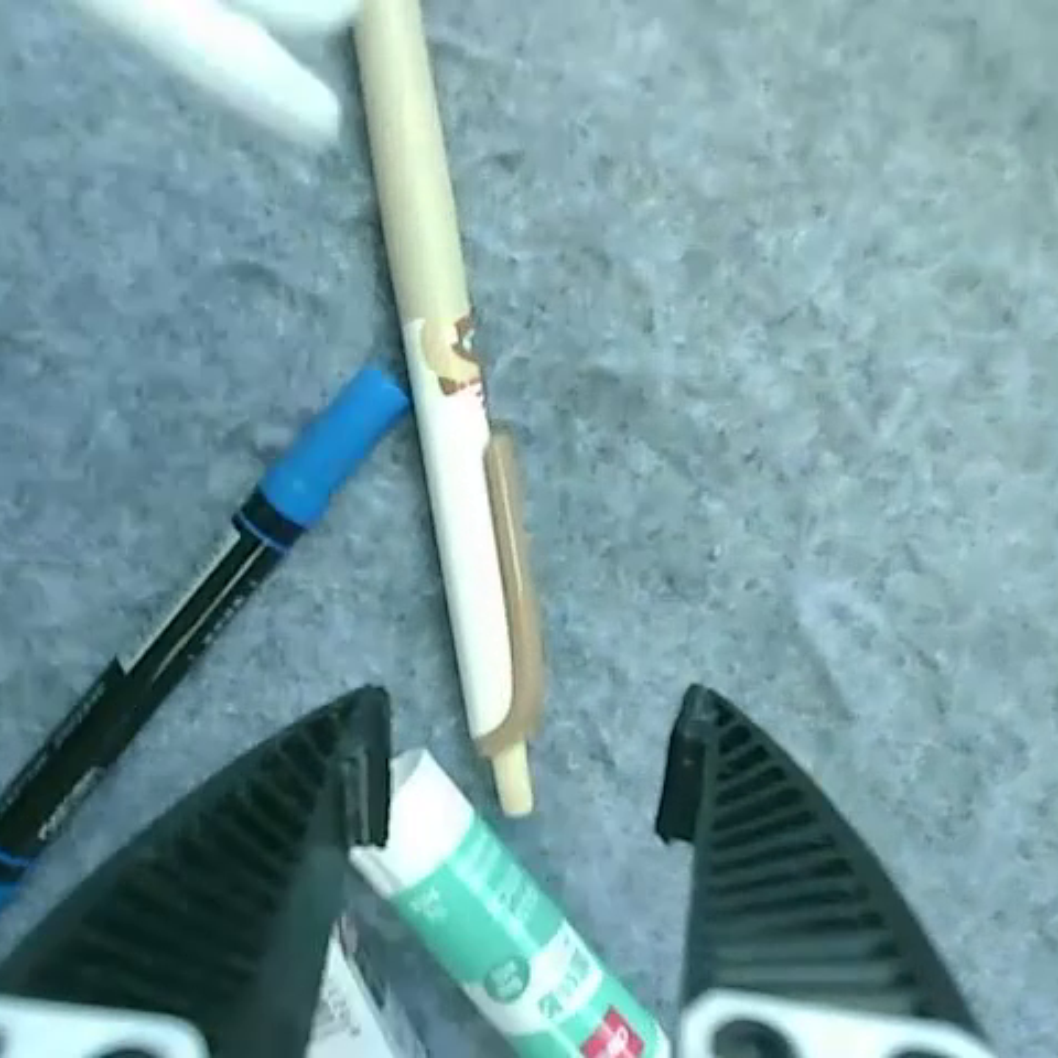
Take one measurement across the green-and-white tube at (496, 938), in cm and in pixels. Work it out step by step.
True size ≈ 1.9 cm
Opposite edges: (450, 978), (547, 895)
Apparent size = √((547 - 450)² + (978 - 895)²) = 128 px
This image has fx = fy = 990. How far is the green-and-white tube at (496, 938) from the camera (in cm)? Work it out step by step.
Depth = focal length × true size / apparent size = 990 × 1.9 / 128 = 14.7 cm
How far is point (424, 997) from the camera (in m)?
0.17
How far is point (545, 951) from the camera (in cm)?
15.1
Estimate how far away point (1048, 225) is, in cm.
15.6
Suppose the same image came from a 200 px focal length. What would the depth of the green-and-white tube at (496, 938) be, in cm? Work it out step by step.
Depth = focal length × true size / apparent size = 200 × 1.9 / 128 = 3.0 cm
